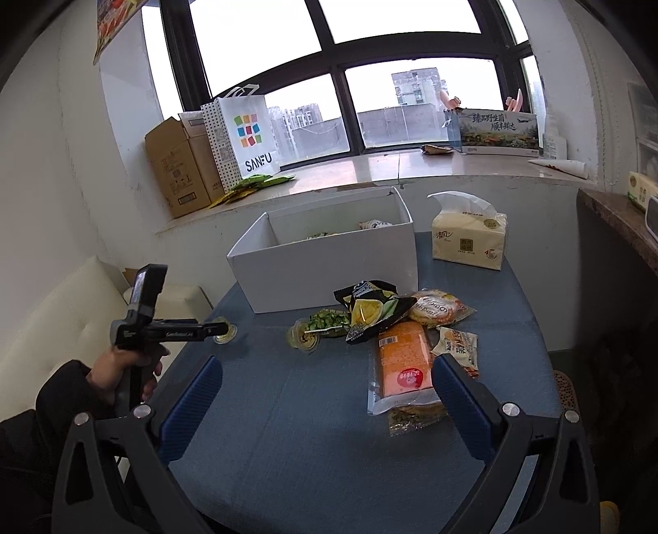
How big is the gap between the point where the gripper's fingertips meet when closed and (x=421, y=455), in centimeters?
16.7

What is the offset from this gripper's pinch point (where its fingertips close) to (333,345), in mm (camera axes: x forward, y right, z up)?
(208, 12, -47)

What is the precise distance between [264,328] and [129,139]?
0.960 meters

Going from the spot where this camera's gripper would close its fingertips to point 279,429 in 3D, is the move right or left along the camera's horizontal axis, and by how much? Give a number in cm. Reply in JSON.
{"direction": "left", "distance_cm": 5.2}

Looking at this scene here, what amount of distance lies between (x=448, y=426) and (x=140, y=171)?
1.166m

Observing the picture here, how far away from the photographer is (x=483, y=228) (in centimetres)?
34.5

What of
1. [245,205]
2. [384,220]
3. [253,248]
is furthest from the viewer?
[245,205]

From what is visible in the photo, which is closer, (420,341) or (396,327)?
(420,341)

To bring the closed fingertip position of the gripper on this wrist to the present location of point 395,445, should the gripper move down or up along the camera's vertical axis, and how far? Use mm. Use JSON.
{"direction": "down", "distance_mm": 121}

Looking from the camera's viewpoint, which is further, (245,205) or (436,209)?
(245,205)

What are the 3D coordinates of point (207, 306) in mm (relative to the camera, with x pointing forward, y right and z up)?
(947, -472, -90)

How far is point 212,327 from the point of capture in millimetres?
333

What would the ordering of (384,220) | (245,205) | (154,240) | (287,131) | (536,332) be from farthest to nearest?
1. (287,131)
2. (154,240)
3. (245,205)
4. (384,220)
5. (536,332)

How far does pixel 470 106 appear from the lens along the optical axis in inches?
28.18

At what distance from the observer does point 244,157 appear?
0.864 meters

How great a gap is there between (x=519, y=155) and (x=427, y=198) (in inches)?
18.99

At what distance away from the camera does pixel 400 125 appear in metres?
0.875

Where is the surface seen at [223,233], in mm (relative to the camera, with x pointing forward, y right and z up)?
(721, -310, 154)

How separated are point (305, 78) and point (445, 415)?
1212mm

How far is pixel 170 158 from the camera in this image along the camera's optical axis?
746 millimetres

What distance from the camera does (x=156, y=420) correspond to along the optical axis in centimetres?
5.9

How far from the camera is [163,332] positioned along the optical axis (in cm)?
26.8

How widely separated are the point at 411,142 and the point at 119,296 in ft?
5.288

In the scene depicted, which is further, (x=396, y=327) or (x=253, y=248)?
(x=253, y=248)

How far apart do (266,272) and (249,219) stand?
343 mm

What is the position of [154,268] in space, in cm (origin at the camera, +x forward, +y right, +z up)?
(27.7, -22.1, 2.0)

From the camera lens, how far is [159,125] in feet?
2.145
